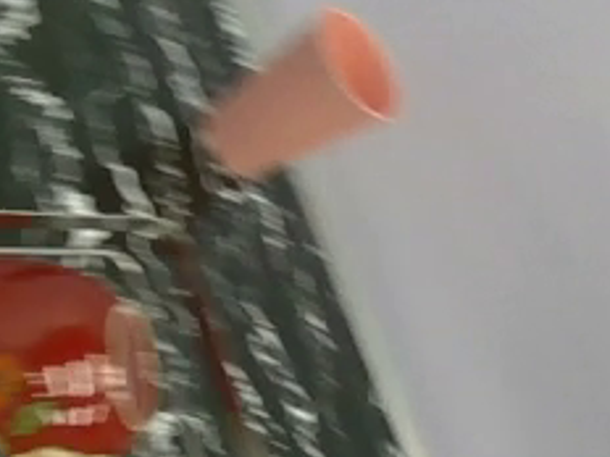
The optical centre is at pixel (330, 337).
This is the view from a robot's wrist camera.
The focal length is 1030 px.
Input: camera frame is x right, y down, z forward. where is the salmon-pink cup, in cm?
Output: (0.0, -17.0, 70.3)
